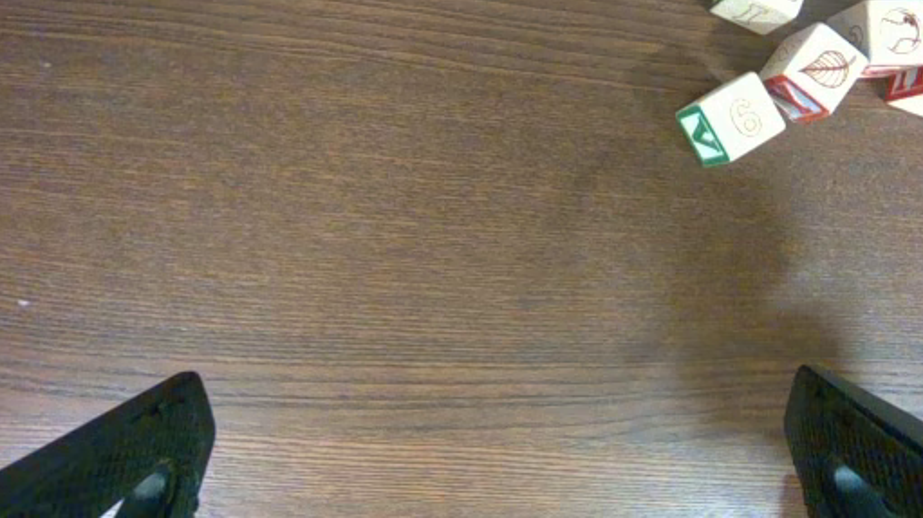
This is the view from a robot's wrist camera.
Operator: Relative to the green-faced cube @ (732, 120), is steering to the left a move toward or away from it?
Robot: away from
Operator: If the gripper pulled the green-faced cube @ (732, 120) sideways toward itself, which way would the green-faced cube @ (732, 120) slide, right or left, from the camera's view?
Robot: left
